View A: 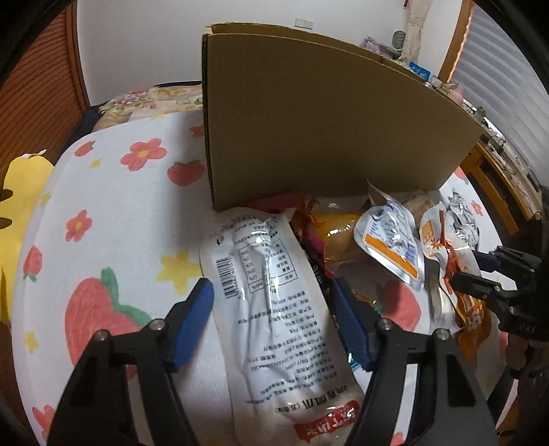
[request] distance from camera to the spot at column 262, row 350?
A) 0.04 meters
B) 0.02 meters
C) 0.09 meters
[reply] C) 0.09 meters
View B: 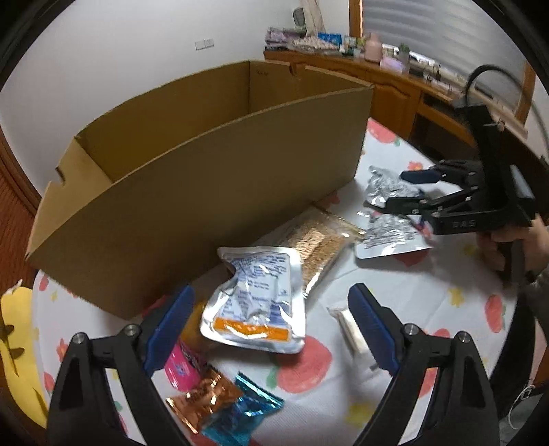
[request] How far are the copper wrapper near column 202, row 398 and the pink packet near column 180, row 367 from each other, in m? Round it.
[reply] 0.03 meters.
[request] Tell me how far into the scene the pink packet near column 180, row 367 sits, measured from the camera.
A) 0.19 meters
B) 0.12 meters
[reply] B) 0.12 meters
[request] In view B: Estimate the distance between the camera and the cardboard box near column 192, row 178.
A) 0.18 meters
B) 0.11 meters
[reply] B) 0.11 meters
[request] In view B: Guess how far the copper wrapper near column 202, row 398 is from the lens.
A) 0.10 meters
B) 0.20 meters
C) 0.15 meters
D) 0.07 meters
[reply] A) 0.10 meters
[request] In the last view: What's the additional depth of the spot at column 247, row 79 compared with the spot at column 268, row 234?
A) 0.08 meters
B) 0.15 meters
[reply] A) 0.08 meters
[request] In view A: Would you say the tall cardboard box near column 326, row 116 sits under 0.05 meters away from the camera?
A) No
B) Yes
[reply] A) No
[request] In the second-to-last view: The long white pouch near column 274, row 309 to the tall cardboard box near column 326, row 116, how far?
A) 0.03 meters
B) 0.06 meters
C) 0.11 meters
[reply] C) 0.11 meters
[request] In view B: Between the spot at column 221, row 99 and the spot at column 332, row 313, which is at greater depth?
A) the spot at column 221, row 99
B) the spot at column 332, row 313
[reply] A) the spot at column 221, row 99
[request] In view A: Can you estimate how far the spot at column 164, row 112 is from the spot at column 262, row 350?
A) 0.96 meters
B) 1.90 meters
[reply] A) 0.96 meters
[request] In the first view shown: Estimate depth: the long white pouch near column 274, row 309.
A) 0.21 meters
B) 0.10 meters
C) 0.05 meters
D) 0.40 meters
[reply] B) 0.10 meters
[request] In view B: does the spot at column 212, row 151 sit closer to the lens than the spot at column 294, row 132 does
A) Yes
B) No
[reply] A) Yes
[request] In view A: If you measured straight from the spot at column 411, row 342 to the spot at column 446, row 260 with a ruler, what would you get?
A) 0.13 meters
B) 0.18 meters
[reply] A) 0.13 meters
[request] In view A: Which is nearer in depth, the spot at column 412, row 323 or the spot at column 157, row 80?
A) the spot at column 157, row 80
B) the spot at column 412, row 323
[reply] B) the spot at column 412, row 323
